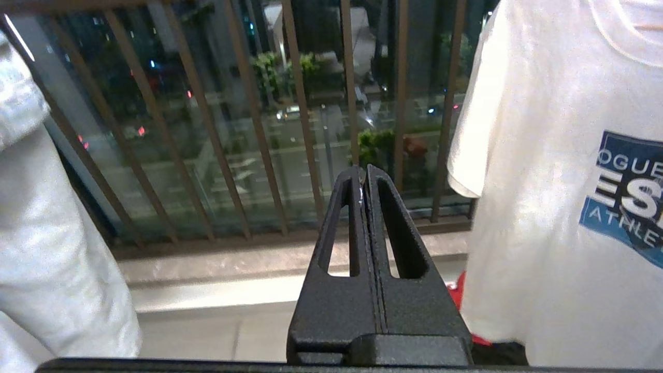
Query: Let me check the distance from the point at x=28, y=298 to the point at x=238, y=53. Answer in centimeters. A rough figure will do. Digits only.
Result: 65
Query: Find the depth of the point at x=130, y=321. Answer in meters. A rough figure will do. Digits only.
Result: 0.73
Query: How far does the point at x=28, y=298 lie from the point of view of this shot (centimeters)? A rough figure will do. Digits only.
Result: 57
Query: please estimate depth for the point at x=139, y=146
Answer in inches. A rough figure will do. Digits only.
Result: 39
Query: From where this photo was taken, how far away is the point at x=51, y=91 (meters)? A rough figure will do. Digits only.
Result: 0.88
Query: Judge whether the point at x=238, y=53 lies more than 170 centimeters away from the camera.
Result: no
